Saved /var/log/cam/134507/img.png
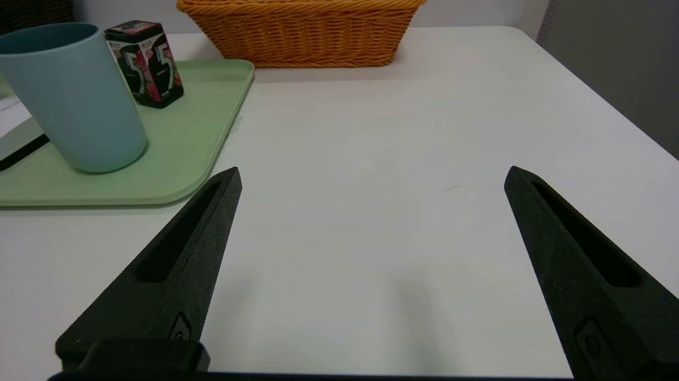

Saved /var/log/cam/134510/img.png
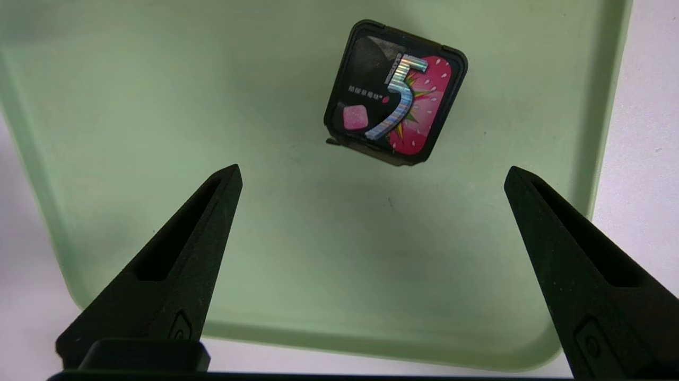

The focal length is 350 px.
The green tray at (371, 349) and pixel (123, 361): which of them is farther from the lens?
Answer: the green tray at (371, 349)
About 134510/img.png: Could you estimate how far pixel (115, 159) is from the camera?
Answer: 25.1 cm
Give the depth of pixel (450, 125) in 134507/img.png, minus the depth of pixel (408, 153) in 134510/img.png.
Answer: 22.1 cm
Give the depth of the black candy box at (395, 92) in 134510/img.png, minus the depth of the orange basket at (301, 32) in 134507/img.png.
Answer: -29.5 cm
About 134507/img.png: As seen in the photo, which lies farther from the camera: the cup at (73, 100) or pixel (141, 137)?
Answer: pixel (141, 137)
